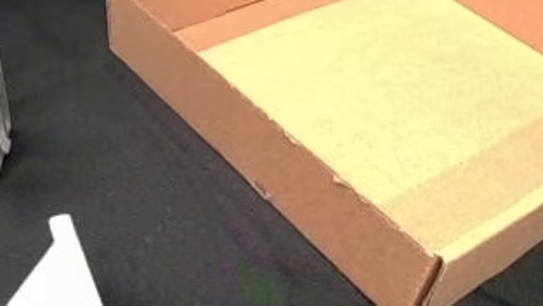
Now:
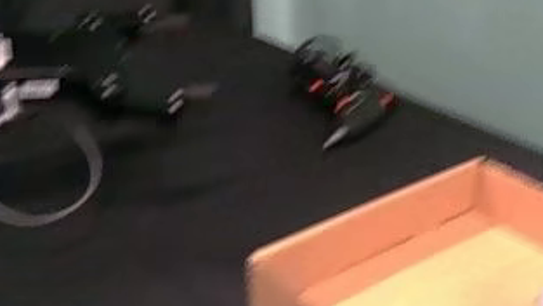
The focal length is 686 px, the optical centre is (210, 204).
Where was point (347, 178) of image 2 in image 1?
out of view
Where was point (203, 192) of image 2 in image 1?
out of view
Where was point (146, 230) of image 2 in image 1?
out of view
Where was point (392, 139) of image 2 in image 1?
out of view
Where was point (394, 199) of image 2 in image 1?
out of view
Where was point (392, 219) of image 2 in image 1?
out of view
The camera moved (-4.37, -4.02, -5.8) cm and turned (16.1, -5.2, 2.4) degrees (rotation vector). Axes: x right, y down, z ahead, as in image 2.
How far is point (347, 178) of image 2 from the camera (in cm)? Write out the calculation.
In image 1: out of view, so can't triangulate
Estimated depth ~ 53.8 cm
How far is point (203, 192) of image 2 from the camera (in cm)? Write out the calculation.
In image 1: out of view, so can't triangulate
Estimated depth ~ 52.1 cm
